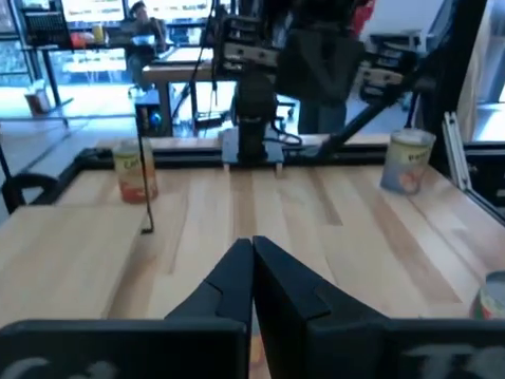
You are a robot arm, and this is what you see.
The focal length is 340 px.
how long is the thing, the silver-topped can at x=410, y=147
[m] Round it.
0.11m
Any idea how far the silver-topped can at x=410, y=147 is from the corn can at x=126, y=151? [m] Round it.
0.46m
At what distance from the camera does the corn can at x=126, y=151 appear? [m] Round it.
0.55m
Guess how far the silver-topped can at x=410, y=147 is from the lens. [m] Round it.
0.55m
